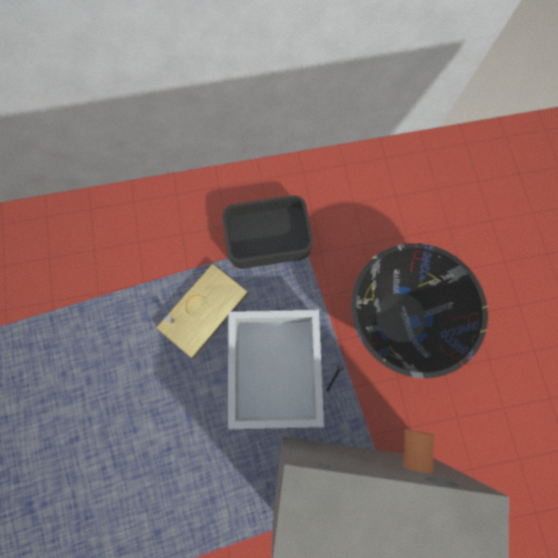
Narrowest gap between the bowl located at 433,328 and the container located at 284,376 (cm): 3.2 centimeters
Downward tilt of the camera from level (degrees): 77°
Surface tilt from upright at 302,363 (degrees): 90°
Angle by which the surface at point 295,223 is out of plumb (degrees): 90°
